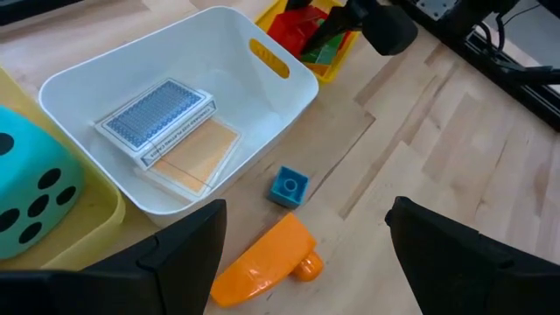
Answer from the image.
- estimated width of the small blue block located at x=289, y=185 (cm): 3
- farther target (the orange block located at x=262, y=269, the orange card located at x=200, y=159): orange card
- more distant: the blue card deck located at x=157, y=118 or the white tray located at x=289, y=83: white tray
